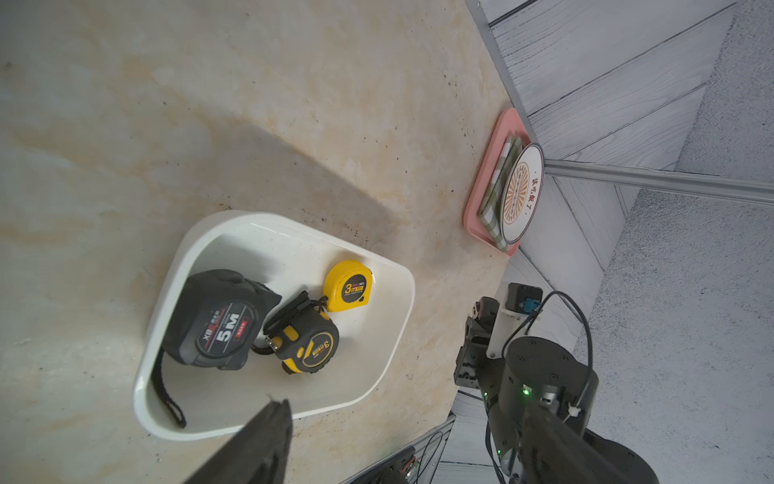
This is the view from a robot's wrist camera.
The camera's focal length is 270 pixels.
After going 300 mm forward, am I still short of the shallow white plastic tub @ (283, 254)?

No

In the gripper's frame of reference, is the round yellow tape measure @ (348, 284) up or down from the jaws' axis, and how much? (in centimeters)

7.7 cm down

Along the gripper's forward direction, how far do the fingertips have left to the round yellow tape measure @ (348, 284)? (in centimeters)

19.7 cm

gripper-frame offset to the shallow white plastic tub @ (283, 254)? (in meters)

0.112 m left, 0.032 m down, 0.178 m forward

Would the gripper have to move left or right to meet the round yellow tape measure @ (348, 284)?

Left

